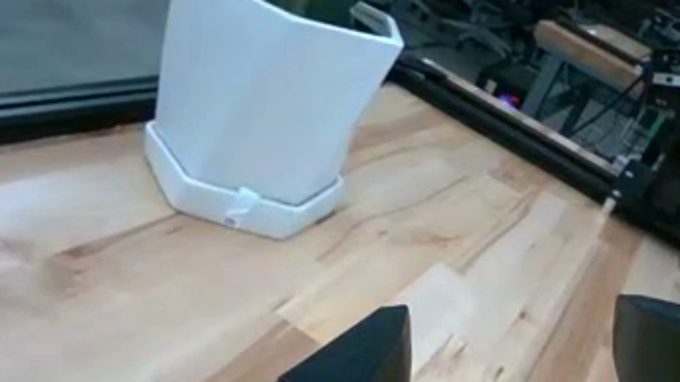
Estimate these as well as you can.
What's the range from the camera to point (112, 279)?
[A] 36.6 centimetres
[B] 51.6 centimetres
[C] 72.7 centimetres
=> A
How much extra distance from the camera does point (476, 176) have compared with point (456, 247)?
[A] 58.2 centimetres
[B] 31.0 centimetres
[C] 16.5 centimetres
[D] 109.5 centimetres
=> C
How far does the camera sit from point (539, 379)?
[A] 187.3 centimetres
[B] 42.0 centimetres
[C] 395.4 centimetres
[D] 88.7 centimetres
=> B
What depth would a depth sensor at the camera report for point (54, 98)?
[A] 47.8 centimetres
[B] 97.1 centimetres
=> A
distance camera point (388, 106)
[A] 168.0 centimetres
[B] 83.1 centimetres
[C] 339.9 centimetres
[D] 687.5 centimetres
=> B
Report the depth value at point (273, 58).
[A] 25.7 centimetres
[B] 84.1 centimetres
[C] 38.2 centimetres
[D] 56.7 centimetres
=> C
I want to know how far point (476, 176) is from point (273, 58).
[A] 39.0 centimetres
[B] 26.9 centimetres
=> A
